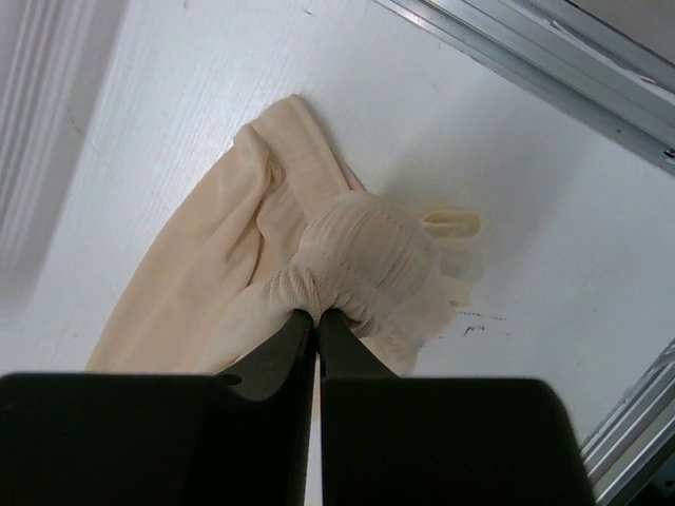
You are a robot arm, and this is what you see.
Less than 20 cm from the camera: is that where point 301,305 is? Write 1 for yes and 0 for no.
1
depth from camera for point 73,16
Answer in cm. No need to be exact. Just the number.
24
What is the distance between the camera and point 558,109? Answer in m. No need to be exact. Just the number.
0.25
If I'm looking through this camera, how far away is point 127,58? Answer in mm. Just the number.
244
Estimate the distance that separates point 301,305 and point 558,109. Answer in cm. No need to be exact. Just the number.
21
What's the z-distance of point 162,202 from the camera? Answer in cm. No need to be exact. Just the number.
27
